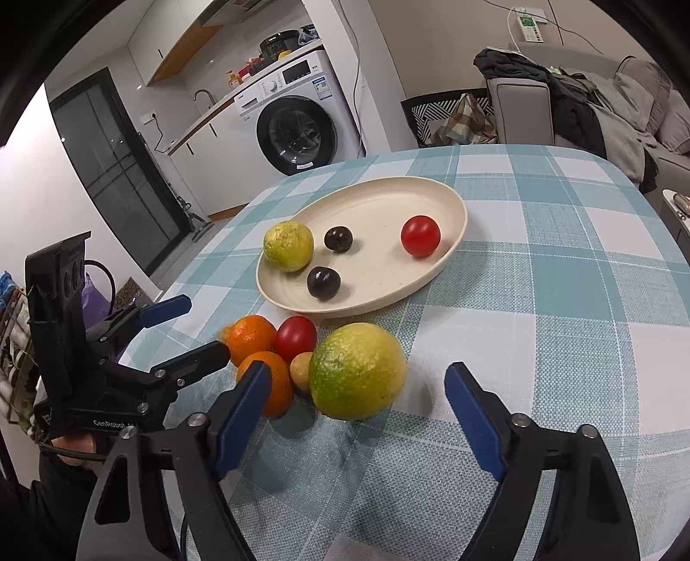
I'd like to know the distance between the cream plate seen at column 377, row 271 and the red cherry tomato seen at column 420, row 236.
46 millimetres

Check whether the width of the green-yellow fruit seen at column 358, row 369 is under 20 millimetres.
No

Which one is closer to the lens, the green-yellow fruit seen at column 358, row 369 or the red cherry tomato seen at column 420, row 236, in this image?
The green-yellow fruit

Tell me if the red cherry tomato seen at column 420, row 236 would slide into a 19 millimetres opening without touching the sides.
No

